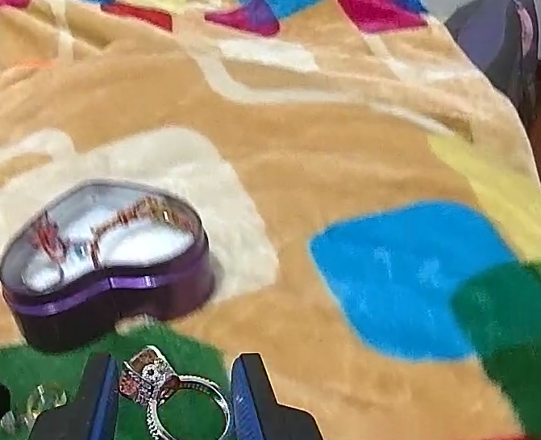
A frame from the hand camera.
Tell me how far into the scene point <206, 94> sits, measured from the camera. Give it in centimeters.
About 36.2 centimeters
Is it point <222, 417> or point <517, 61> that's farther from the camera?
Point <517, 61>
I want to know how far point <261, 246> is from the camera. Give it in centimeters.
About 25.7 centimeters
Give me the range from the camera to point <159, 133>. Give it in centimeters.
About 33.9 centimeters
How far does the camera sit from point <507, 113>? Give it in centimeters.
About 49.9 centimeters
does point <331, 117> sit further than 18 centimeters away from the lens
Yes
